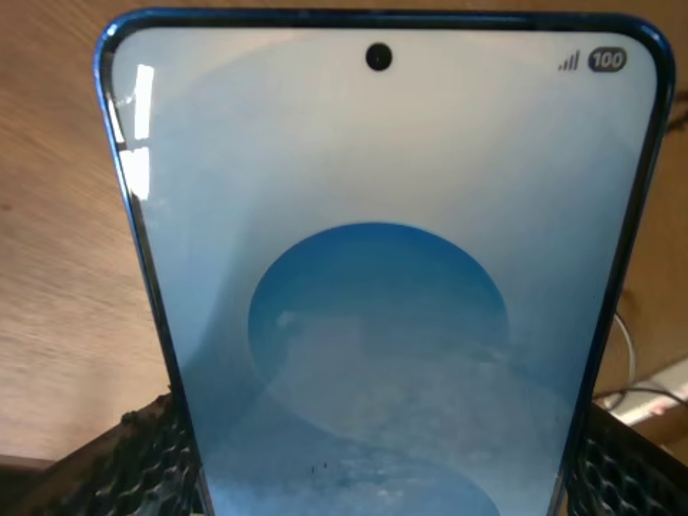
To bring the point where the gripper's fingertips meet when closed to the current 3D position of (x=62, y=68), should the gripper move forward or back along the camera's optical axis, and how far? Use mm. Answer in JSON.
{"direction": "forward", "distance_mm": 67}

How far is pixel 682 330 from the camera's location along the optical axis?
0.423 metres

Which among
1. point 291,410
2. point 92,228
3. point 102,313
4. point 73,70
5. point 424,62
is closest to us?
point 424,62

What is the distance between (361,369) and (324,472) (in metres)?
0.029

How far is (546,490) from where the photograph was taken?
9.2cm

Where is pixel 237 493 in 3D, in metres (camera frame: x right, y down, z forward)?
(-0.022, 0.050, 0.101)

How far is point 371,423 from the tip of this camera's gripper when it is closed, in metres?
0.006

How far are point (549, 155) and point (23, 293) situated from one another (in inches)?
9.62

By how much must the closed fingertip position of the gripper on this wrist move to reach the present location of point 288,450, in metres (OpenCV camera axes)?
(-0.019, 0.005, 0.001)

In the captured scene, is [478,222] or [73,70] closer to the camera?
[478,222]

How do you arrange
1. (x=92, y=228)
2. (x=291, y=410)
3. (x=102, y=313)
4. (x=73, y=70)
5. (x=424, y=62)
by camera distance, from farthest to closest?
(x=102, y=313) → (x=92, y=228) → (x=73, y=70) → (x=291, y=410) → (x=424, y=62)

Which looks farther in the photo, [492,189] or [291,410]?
[291,410]

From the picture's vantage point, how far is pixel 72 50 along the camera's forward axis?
15.8cm

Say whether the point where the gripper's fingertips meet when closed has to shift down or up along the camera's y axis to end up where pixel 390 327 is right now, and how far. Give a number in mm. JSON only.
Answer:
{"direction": "up", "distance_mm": 22}

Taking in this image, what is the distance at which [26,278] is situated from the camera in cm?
22.4

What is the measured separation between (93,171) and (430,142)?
16.7 cm

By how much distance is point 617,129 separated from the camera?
61 millimetres

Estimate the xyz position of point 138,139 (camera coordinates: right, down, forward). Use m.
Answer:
(-0.030, -0.017, 0.071)

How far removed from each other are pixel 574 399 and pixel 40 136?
0.628 ft

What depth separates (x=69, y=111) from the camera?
0.172m

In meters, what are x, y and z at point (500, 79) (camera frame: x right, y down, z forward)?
(0.021, -0.024, 0.061)

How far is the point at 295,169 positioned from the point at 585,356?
0.190 ft

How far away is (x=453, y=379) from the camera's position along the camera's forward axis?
83 millimetres

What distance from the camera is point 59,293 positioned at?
0.766 ft

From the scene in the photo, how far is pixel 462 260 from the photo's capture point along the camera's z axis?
7.3cm

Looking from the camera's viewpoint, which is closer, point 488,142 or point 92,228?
point 488,142
